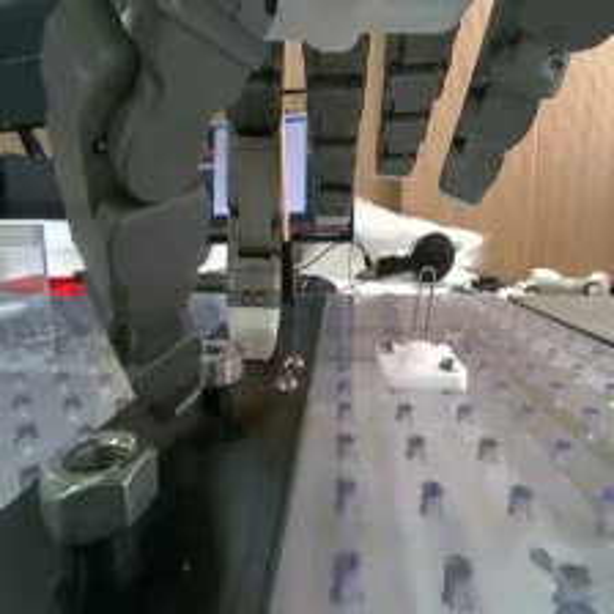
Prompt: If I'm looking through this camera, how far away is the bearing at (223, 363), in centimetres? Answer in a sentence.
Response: The range from the camera to the bearing at (223, 363) is 13.2 cm.

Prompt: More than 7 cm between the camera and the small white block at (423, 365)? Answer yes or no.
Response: Yes.

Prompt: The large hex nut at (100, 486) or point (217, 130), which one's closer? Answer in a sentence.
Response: Of point (217, 130) and the large hex nut at (100, 486), the lower depth value goes to the large hex nut at (100, 486).

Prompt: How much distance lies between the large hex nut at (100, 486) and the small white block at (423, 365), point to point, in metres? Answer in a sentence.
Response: The distance from the large hex nut at (100, 486) to the small white block at (423, 365) is 0.145 m.

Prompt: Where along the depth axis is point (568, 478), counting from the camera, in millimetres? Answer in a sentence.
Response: The distance from the camera to point (568, 478) is 112 mm.

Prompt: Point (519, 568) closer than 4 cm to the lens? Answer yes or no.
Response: No.

